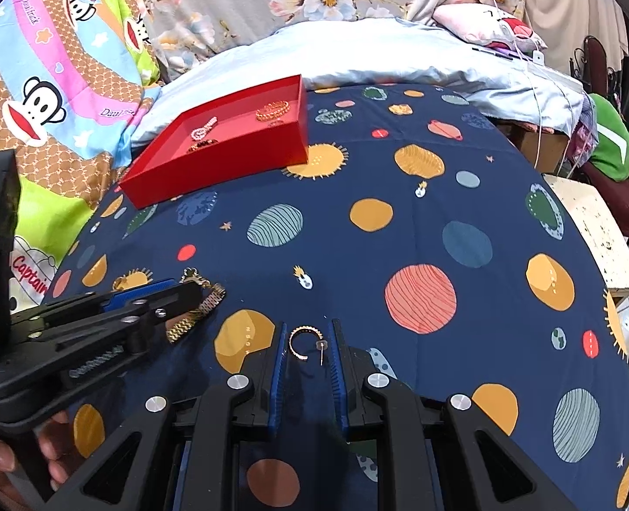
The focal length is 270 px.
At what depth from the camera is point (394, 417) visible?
0.190 feet

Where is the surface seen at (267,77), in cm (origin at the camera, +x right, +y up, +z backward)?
(-9.4, 37.1, -46.8)

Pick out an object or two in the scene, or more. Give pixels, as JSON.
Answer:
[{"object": "gold hoop earring", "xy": [302, 340]}, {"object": "cartoon monkey blanket", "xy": [45, 100]}]

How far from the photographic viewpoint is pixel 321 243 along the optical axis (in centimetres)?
20.4

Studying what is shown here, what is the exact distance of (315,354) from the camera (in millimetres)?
151

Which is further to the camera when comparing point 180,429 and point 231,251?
point 231,251

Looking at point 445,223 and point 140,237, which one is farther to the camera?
point 140,237

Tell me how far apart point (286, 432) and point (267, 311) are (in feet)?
0.263

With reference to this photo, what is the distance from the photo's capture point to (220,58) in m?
0.865

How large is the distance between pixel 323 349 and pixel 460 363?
0.267 feet

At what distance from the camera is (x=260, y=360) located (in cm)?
9.0

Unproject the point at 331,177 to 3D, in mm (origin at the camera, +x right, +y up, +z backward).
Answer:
(17, 75, -253)

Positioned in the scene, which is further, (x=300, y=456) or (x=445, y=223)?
(x=445, y=223)

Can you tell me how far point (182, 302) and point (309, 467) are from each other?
11.9 cm

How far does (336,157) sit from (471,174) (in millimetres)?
140

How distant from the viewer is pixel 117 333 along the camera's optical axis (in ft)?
0.264

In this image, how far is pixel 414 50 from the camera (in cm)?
51.4

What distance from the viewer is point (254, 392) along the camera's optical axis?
0.244 ft
